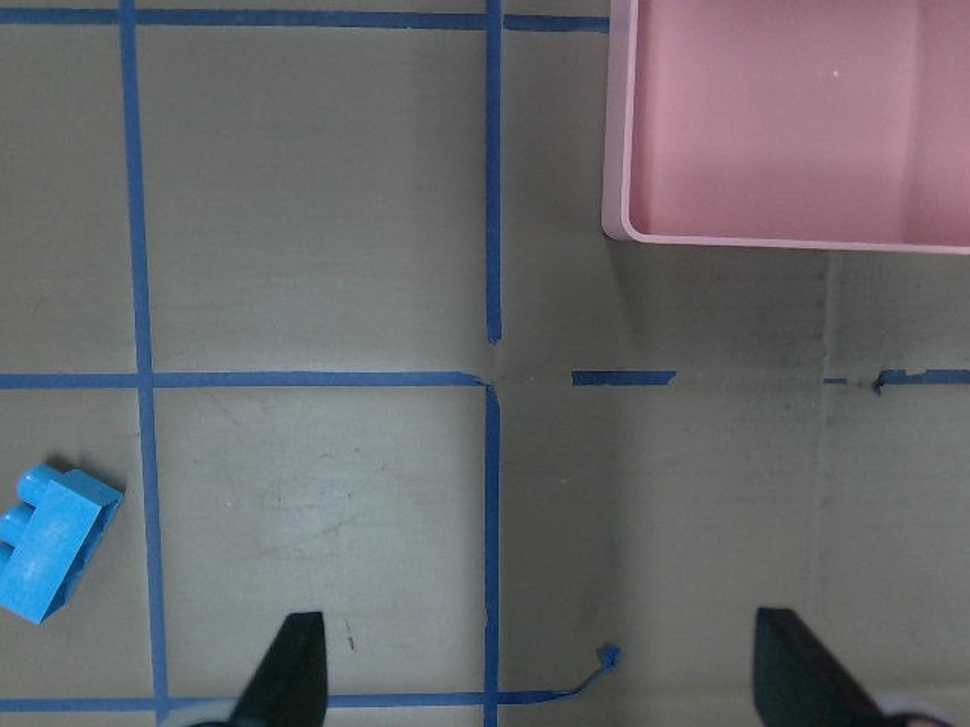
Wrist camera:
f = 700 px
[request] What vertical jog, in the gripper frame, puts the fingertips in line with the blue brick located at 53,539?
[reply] 9.2 cm down.
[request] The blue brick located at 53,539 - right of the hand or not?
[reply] no
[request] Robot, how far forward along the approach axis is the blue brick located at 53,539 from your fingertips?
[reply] Approx. 29.4 cm.
